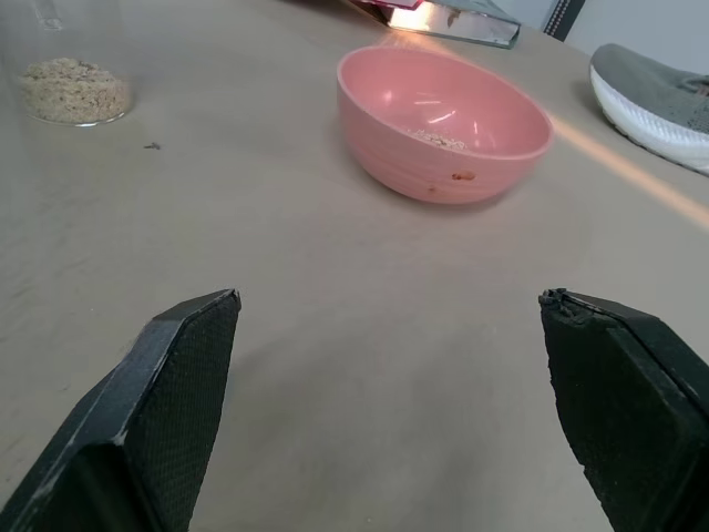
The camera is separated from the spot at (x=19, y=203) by 19 cm.
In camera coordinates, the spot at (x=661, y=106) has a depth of 39 cm.
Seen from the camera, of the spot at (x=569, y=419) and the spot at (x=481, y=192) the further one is the spot at (x=481, y=192).
